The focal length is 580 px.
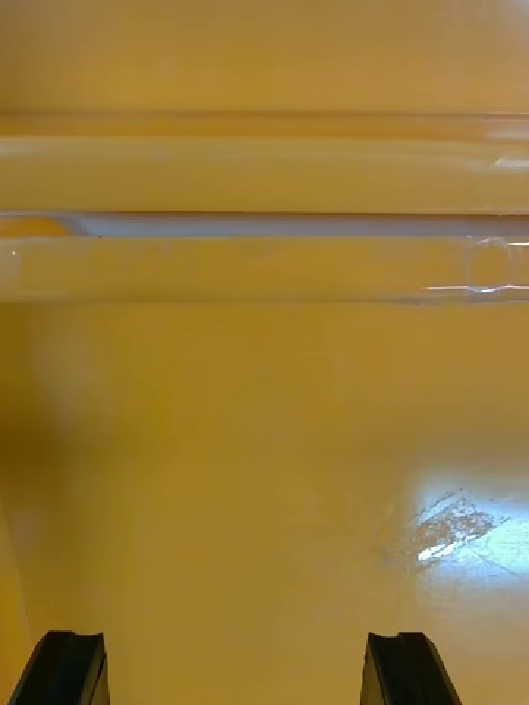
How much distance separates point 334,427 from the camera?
0.22 meters

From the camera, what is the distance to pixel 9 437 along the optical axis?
21.5 centimetres

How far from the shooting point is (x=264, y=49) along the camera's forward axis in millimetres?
170

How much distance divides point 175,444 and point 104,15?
143 millimetres

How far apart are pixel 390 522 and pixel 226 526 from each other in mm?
67

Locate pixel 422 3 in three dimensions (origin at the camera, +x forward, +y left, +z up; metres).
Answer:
(0.168, -0.045, 0.099)

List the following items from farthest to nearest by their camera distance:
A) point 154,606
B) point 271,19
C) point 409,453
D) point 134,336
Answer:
point 154,606
point 409,453
point 134,336
point 271,19

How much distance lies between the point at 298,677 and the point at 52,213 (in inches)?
9.45

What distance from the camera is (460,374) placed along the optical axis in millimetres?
212

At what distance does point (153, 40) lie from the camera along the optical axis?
0.17 m

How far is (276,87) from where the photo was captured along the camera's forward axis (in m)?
0.17

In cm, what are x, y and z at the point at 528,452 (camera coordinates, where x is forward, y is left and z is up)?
(22.5, -10.1, -3.8)

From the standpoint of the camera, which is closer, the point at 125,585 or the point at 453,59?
the point at 453,59

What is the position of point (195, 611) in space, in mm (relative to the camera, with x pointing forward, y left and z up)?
(249, 30, -114)

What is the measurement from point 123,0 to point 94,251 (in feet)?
0.29

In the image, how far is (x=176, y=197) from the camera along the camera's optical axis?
123 mm

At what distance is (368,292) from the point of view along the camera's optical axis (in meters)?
0.13

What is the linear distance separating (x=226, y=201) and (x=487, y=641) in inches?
9.46

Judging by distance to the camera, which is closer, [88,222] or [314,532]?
[88,222]

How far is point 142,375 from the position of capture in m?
0.21

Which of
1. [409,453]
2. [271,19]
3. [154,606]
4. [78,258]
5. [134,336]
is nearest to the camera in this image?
[78,258]

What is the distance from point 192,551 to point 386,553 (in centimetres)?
8.1

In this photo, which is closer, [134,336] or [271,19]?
[271,19]
